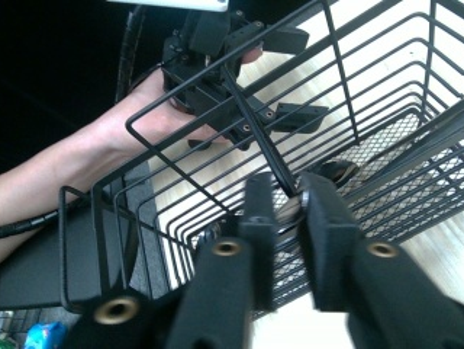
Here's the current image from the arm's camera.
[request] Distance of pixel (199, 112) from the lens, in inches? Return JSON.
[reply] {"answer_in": 9.9}
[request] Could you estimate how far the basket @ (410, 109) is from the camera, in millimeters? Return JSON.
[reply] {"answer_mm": 221}
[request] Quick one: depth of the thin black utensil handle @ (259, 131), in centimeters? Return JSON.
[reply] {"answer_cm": 14.7}
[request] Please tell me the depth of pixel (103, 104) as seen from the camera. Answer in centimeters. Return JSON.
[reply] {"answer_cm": 130.2}
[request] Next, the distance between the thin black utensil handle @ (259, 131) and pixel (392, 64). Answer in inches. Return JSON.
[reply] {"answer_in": 8.3}
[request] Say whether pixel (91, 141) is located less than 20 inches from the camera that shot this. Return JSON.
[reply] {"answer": true}
